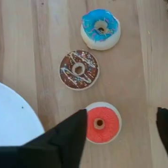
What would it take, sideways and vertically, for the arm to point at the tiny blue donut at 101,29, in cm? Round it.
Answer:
2 left, 6 up
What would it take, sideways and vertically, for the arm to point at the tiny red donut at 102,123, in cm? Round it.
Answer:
2 left, 5 down
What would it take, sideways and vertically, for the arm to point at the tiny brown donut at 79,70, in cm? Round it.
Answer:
4 left, 1 up
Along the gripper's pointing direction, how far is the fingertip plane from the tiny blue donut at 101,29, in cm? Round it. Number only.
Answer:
10
